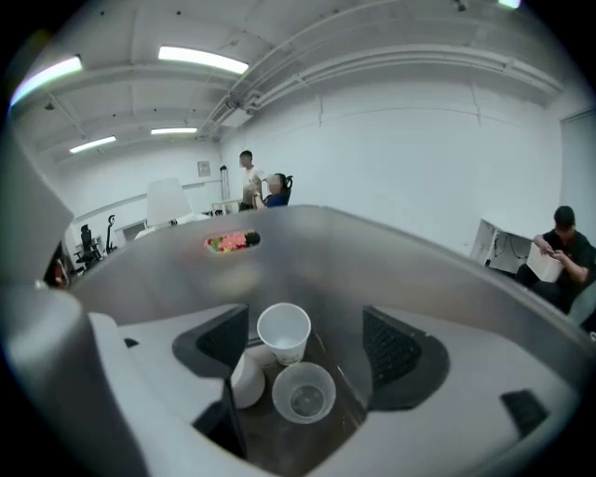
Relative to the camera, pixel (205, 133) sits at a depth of 3.289 meters.
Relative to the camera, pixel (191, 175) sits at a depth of 3.719 meters.
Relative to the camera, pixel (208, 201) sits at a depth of 4.384 meters.
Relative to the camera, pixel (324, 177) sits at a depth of 2.406 meters.
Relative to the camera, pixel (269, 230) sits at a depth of 0.197 meters.
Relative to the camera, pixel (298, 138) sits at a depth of 2.417 meters.
